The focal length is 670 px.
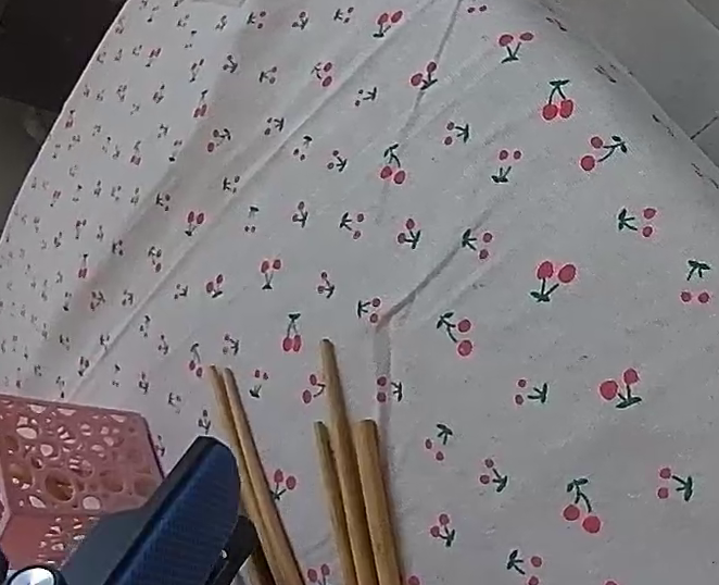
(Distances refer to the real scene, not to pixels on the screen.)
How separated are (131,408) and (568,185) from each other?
0.285 meters

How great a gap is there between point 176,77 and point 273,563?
0.288 meters

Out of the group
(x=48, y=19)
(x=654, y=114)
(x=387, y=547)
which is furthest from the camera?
(x=48, y=19)

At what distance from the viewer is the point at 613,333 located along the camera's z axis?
0.655 feet

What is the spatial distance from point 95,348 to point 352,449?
0.239 meters

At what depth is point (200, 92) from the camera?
14.59 inches

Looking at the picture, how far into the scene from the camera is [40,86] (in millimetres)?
944

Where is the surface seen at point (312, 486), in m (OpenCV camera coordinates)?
(-0.022, 0.081, 0.275)

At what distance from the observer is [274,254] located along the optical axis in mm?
314

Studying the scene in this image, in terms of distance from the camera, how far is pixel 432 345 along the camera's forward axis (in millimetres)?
246

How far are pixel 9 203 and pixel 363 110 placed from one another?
2.987 feet

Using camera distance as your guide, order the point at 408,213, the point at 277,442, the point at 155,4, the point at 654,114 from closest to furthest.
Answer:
the point at 654,114, the point at 408,213, the point at 277,442, the point at 155,4

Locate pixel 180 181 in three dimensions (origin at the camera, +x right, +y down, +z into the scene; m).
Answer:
(-0.104, -0.062, 0.372)

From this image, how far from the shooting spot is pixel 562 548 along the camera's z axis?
0.199 m

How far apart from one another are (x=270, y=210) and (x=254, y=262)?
0.085 feet

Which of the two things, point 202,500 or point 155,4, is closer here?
point 202,500

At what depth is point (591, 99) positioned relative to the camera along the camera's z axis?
0.722 feet

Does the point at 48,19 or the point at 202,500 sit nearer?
the point at 202,500

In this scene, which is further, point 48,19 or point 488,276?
point 48,19

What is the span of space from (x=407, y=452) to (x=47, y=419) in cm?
19.6

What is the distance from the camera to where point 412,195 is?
26.4cm

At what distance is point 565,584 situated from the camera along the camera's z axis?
0.196 meters

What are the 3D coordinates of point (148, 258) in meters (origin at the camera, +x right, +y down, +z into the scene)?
(-0.128, -0.019, 0.391)
